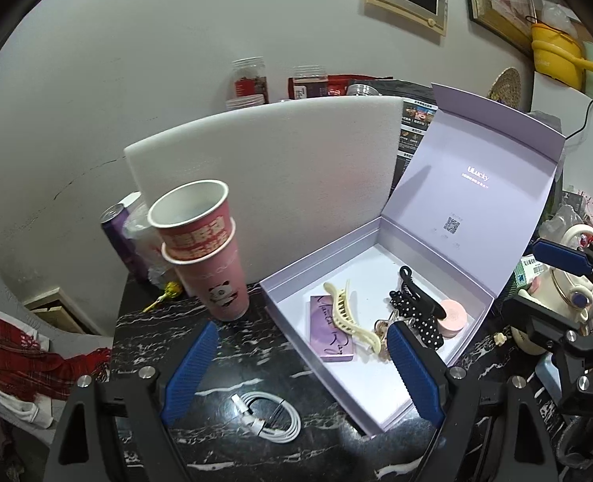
Comparing point [365, 412] and point [271, 361], the more distant object is point [271, 361].
Of point [169, 87] and point [445, 200], the more remote from the camera is point [169, 87].
The image puts point [432, 342] at a depth of 0.241 m.
In camera coordinates, point [499, 178] has a depth of 0.240 m.
The distance between the lens and point [245, 406] is 0.216 m.
